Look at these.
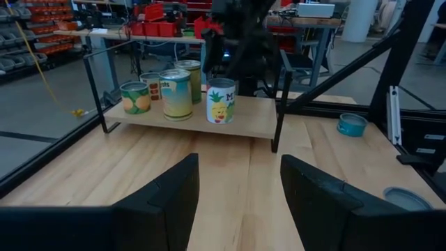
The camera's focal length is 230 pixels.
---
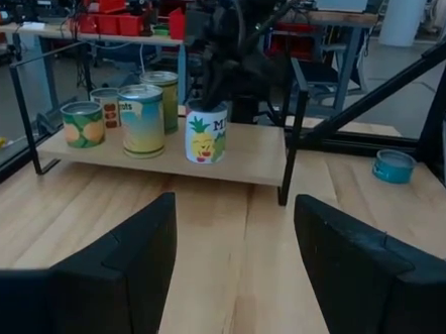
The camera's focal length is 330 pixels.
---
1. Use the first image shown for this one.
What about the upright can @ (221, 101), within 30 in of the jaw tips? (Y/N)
Y
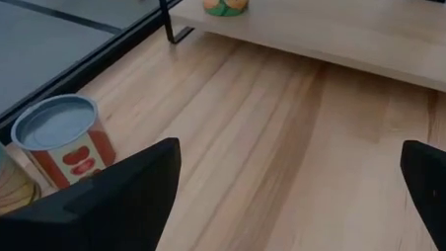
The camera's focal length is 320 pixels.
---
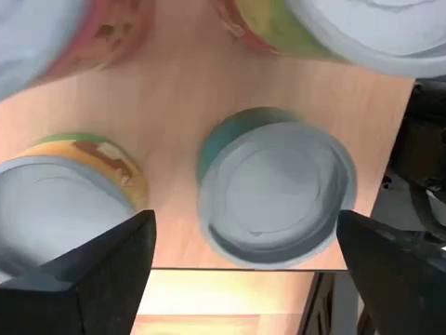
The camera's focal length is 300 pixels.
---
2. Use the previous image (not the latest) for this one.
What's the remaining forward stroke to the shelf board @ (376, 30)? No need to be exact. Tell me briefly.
The shelf board @ (376, 30): 12 in.
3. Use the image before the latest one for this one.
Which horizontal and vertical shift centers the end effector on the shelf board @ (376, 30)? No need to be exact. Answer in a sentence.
It needs 5 in right and 0 in up.
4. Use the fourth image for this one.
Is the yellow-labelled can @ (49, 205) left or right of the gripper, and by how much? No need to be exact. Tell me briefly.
Just about 3 in left.
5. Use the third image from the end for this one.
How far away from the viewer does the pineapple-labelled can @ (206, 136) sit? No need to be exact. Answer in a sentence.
It's roughly 19 in from the lens.
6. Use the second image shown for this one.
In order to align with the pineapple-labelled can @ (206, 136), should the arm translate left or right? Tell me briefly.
Left, that's it.
